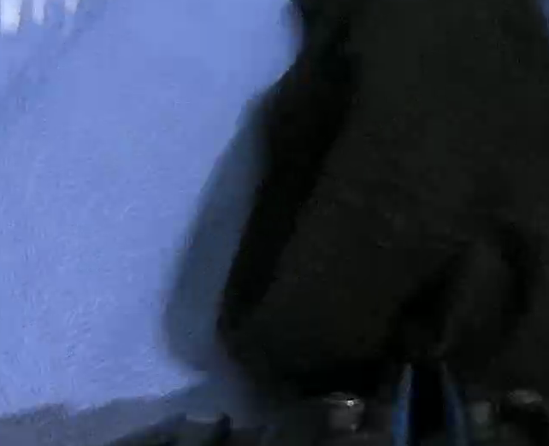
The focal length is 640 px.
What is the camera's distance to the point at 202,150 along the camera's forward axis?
21.2cm

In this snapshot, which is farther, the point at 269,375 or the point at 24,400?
the point at 269,375

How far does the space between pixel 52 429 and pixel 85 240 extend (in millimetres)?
54

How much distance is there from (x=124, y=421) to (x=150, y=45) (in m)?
0.12

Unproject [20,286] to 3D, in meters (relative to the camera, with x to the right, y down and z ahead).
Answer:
(-0.070, 0.017, 0.165)

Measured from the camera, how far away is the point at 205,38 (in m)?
0.23

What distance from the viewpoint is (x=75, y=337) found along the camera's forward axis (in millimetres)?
170

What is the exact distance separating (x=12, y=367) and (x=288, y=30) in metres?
0.16

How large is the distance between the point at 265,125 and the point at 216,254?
0.05 meters

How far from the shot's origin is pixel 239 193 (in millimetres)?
212

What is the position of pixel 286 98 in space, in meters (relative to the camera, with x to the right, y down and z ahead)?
(0.003, -0.044, 0.225)

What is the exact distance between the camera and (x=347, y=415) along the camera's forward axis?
9.9cm

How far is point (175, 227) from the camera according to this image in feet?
0.65

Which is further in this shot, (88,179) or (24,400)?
(88,179)

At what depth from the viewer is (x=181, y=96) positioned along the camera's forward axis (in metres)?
0.21

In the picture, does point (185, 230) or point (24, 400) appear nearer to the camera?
point (24, 400)

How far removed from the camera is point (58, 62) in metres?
0.19

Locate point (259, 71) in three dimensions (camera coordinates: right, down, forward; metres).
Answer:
(-0.007, -0.056, 0.235)

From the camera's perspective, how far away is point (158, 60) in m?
0.21

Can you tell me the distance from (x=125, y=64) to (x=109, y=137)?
1.06 inches

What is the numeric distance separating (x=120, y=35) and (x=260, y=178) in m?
0.07
